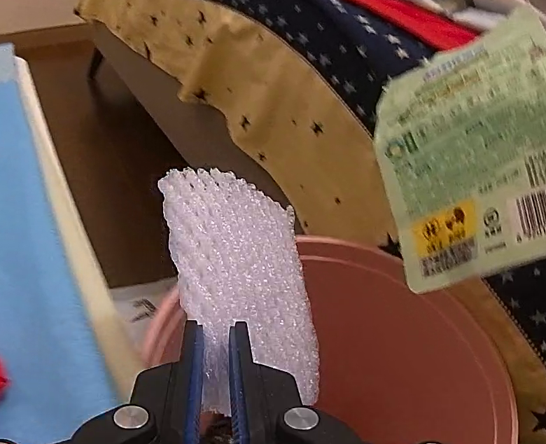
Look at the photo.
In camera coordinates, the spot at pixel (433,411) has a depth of 31.3 centimeters.
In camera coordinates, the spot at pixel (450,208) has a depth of 16.4 centimeters.
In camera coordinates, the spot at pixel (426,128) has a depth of 17.7 centimeters.
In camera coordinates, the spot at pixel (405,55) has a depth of 29.5 centimeters.
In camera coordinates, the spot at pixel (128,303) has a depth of 56.2 centimeters.
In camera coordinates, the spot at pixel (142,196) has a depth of 83.1 centimeters.
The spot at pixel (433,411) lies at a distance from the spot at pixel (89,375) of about 27.4 centimeters.
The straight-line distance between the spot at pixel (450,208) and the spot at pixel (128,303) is 49.4 centimeters.
